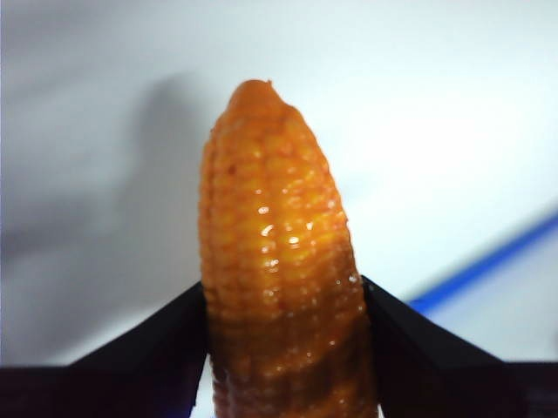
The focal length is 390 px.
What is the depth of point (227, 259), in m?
0.10
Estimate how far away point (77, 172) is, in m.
0.16
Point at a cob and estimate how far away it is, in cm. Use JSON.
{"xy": [288, 320], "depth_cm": 9.8}
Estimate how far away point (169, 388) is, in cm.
9.2
